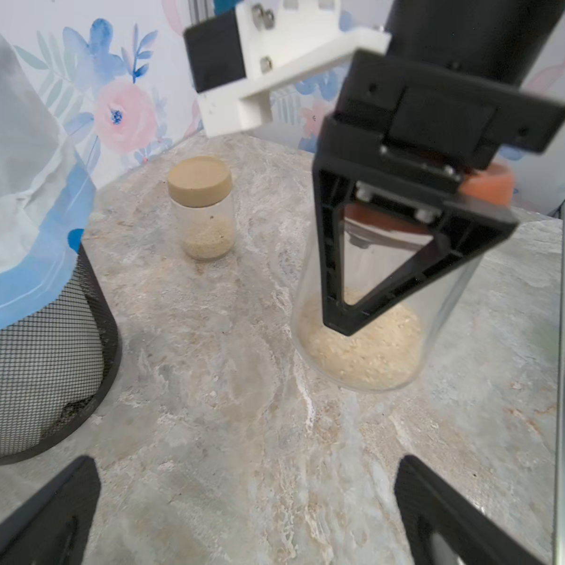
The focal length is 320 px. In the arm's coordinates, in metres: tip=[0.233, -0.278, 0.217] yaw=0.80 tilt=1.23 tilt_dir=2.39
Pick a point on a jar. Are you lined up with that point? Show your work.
Jar: at (199, 179)
Spot straight below the gripper: (264, 554)
Gap right in the image: about -0.062 m
Gap up in the image: about 0.323 m
Image right, in the arm's axes = (cos(yaw), sin(yaw)) = (cos(0.80), sin(0.80)) = (0.697, 0.717)
Image up, in the arm's axes = (-sin(yaw), cos(yaw)) = (-0.717, 0.697)
Move = gap right * image right + gap up * image up = -0.062 * (0.697, 0.717) + 0.323 * (-0.717, 0.697) = (-0.275, 0.181) m
Target = tip + move = (0.233, -0.278) + (-0.275, 0.181) = (-0.042, -0.097) m
Distance to move = sqrt((-0.275)^2 + 0.181^2) = 0.329 m
Lined up (within 0.02 m)? 0.329 >= 0.02, so no
